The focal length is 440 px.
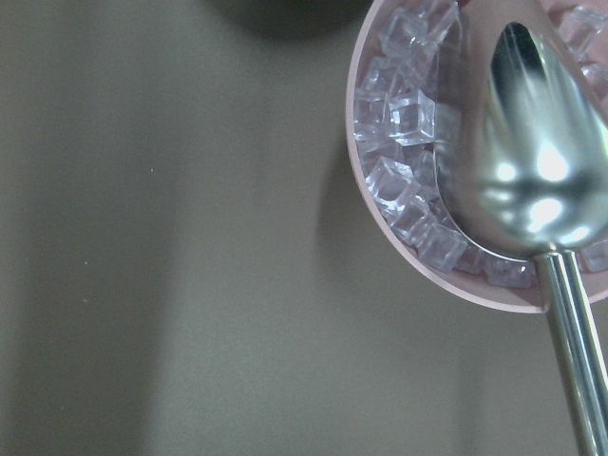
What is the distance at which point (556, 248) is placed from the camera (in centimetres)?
21.7

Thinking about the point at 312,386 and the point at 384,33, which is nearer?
the point at 384,33

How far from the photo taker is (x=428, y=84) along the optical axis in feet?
0.83

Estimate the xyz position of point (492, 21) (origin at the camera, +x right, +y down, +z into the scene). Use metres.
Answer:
(0.102, -0.112, 0.239)

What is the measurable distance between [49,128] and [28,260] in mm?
89

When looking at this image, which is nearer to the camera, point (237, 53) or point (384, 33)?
point (384, 33)

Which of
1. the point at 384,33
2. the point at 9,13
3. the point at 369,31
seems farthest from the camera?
the point at 9,13

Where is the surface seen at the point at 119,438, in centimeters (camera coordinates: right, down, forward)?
(-12.9, 14.7, 30.3)

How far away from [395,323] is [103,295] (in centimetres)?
20.6

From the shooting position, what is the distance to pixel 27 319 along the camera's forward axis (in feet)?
0.96

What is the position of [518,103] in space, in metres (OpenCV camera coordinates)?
(0.110, -0.064, 0.227)

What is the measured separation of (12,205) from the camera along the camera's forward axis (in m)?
0.29

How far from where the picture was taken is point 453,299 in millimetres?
325

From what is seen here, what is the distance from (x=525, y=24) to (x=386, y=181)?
0.11 m

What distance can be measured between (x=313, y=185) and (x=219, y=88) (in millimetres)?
91

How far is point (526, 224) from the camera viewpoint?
218 millimetres

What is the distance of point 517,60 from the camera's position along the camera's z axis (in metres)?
0.23

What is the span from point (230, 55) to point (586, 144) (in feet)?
0.72

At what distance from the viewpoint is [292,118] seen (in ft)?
1.00

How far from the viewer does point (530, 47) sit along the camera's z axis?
0.23 metres

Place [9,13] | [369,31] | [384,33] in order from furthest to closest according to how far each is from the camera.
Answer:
[9,13] > [384,33] > [369,31]

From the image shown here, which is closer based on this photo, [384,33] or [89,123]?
[384,33]

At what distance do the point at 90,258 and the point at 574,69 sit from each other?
1.024 ft
